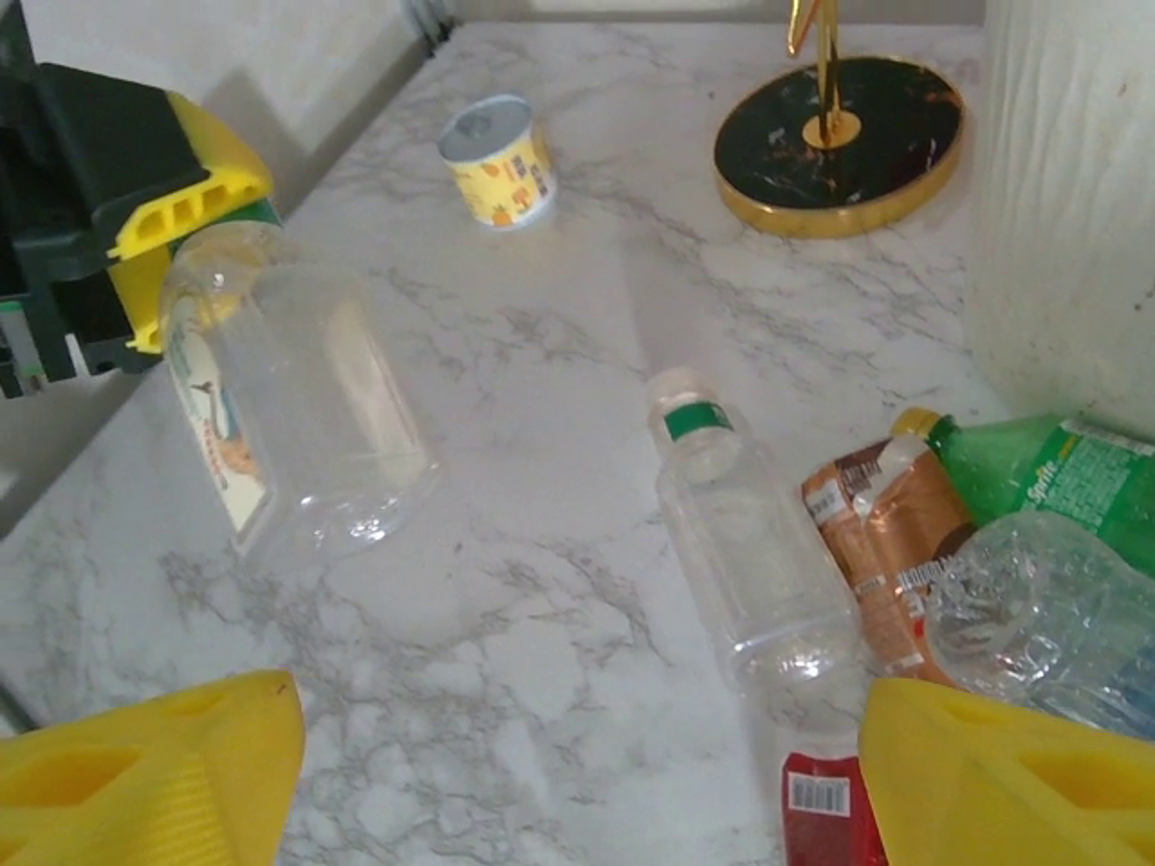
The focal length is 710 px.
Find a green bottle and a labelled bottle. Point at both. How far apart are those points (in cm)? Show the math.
Green bottle: pixel (1076, 469), depth ≈ 26.5 cm
Labelled bottle: pixel (771, 594), depth ≈ 27.4 cm
Difference across the image ≈ 12.3 cm
Depth difference = 27.4 - 26.5 = 0.9 cm
Distance = sqrt(difference across the image^2 + depth difference^2) = sqrt(12.3^2 + 0.9^2) = 12.3 cm
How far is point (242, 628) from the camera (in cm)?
42.4
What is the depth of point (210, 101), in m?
0.635
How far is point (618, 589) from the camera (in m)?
0.362
